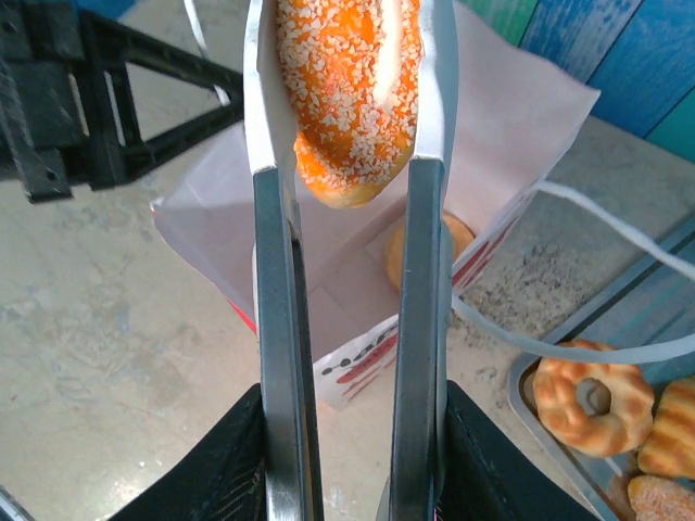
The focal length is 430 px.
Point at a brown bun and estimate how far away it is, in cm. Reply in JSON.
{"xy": [614, 433], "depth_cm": 37.4}
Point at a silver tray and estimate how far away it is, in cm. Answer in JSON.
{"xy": [645, 308], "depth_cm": 43.8}
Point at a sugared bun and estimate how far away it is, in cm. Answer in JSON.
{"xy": [349, 53], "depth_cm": 12.8}
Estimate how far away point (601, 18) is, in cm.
45.4
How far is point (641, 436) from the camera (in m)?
0.38
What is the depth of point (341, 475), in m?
0.40
